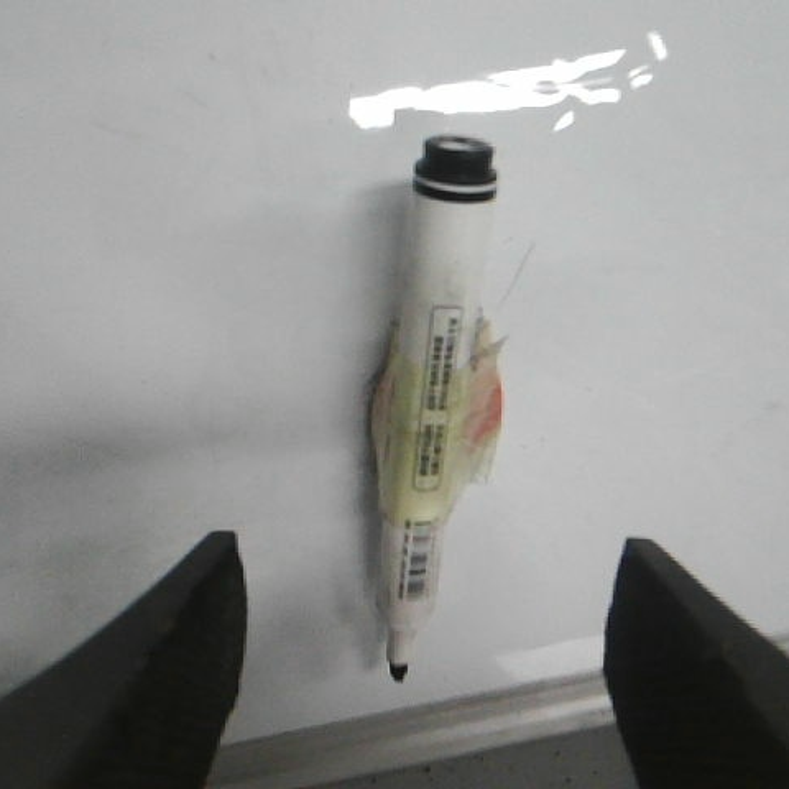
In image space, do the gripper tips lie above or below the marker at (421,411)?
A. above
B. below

B

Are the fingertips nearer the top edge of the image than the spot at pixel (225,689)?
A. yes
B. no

A

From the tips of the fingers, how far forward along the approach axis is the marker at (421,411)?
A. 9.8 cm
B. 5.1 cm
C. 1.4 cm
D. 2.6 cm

B

